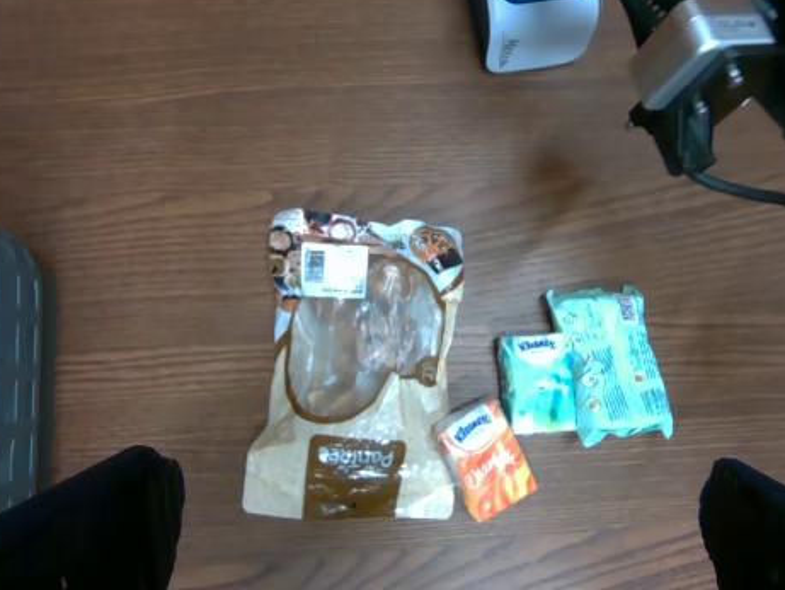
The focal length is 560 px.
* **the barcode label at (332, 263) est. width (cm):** 5
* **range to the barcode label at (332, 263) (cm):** 41
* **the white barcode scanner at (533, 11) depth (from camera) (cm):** 42
